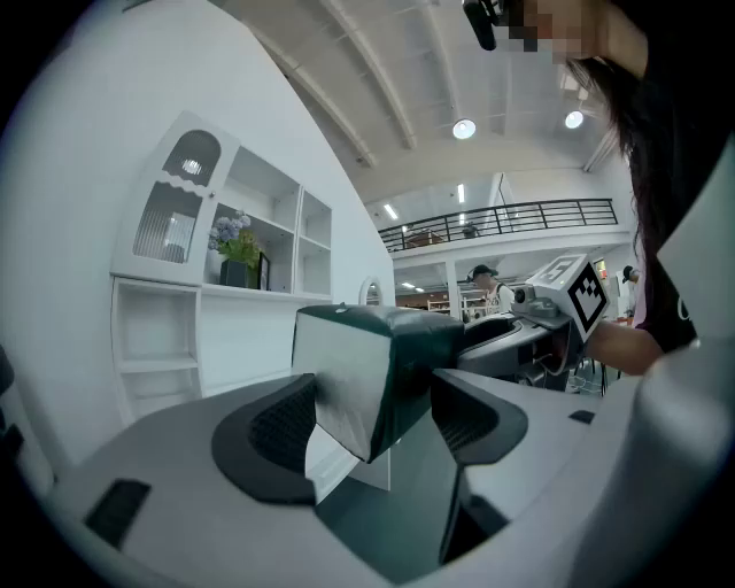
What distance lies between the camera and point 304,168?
1.229 m

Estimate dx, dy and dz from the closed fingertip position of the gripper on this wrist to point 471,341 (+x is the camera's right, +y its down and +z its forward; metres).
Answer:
(0.128, 0.017, 0.097)

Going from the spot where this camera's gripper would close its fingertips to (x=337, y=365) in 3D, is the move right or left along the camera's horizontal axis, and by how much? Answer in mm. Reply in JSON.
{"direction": "left", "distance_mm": 27}

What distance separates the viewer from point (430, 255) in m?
4.412

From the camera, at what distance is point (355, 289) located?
178.5 cm

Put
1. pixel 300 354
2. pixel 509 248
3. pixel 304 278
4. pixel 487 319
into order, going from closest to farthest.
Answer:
pixel 300 354
pixel 487 319
pixel 304 278
pixel 509 248

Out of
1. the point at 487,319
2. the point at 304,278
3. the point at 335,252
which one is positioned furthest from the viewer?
the point at 335,252

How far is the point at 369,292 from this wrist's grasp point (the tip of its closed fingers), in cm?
214.5

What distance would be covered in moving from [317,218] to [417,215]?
5.618 m

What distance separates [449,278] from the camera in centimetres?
410.4

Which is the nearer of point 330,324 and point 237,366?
point 330,324

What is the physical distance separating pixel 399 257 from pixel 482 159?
4.046m

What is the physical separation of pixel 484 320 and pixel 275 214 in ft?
3.836

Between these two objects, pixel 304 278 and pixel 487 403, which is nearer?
pixel 487 403

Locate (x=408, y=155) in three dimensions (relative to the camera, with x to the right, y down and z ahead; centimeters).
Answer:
(126.3, -433.5, 473.7)

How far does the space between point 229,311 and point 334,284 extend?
34.16 inches

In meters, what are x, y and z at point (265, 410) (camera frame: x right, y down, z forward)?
(-0.045, 0.053, 0.060)

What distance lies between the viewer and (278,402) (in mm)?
68

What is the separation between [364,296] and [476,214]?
4821 mm

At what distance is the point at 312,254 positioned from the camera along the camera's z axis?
1123 mm

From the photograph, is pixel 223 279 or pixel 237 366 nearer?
pixel 223 279

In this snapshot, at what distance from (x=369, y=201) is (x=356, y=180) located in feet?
3.270

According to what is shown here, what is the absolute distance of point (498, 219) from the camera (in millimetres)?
3819

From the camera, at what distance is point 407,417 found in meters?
0.096

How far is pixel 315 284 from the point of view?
1118mm

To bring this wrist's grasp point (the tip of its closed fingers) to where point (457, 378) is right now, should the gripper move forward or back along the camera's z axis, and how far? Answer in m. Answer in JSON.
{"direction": "back", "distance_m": 0.019}

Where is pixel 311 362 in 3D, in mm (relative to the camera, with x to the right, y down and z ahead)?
(-38, 49, 108)
